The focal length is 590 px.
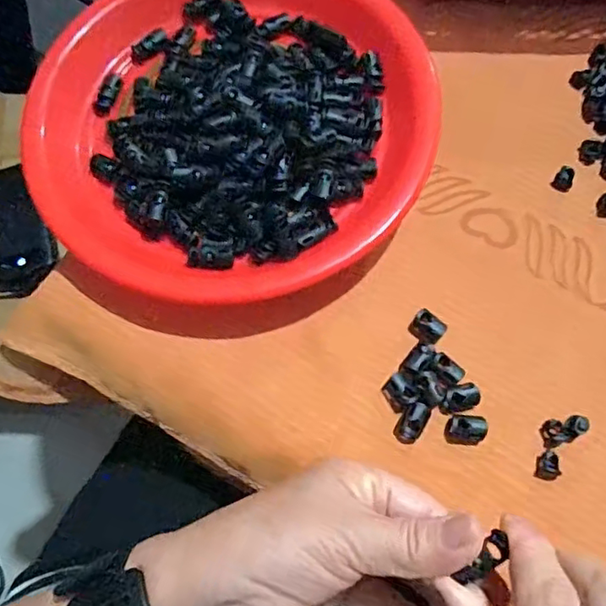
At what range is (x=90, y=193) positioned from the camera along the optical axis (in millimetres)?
370

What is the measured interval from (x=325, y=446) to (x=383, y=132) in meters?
0.20

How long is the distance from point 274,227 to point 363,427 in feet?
0.42

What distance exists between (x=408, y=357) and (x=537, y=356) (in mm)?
79

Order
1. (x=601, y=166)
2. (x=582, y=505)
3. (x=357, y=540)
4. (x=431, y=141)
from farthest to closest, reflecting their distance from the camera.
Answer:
(x=601, y=166)
(x=431, y=141)
(x=582, y=505)
(x=357, y=540)

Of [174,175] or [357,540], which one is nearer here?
[357,540]

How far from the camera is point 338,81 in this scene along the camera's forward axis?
39.1 cm

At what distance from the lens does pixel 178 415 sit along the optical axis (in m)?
0.35

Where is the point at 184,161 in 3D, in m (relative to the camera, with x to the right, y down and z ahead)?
(-0.072, -0.085, 0.354)

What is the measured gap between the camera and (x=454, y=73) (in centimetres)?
42.7

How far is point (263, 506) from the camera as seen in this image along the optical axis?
249 millimetres

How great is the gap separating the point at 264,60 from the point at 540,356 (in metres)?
0.26

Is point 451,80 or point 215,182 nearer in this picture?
point 215,182

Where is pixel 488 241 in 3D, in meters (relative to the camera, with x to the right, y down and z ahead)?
(0.120, -0.040, 0.382)

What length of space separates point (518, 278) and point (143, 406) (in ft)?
0.81

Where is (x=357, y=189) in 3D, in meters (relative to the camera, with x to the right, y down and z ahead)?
(0.033, -0.070, 0.364)

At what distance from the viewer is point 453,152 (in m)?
0.40

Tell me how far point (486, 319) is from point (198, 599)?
0.23m

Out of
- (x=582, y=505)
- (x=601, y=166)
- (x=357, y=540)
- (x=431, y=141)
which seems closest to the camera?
(x=357, y=540)

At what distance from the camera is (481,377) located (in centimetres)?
35.3

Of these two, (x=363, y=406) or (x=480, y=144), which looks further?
(x=480, y=144)

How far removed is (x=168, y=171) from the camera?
1.164 ft

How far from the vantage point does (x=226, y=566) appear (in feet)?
0.78
